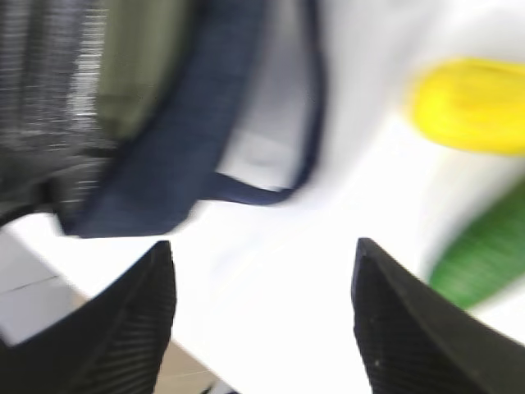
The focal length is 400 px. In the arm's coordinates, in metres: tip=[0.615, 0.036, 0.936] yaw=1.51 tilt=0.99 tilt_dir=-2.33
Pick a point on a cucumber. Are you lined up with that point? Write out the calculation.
Cucumber: at (484, 247)
Spot straight below the gripper: (470, 252)
Offset right in the picture ≈ 0.007 m
Offset up in the picture ≈ 0.003 m
Picture right, in the arm's axes = (cos(yaw), sin(yaw)) = (cos(1.51), sin(1.51)) = (0.061, 0.998)
Picture up, in the arm's axes = (-sin(yaw), cos(yaw)) = (-0.998, 0.061)
Move = offset right * picture right + offset up * picture up = 0.007 * (0.061, 0.998) + 0.003 * (-0.998, 0.061) = (-0.003, 0.007) m
Target = tip + move = (0.615, 0.036) + (-0.003, 0.007) = (0.612, 0.043) m
Length of the move = sqrt((-0.003)^2 + 0.007^2) = 0.008 m
Lined up (within 0.02 m)? 0.008 < 0.02, so yes
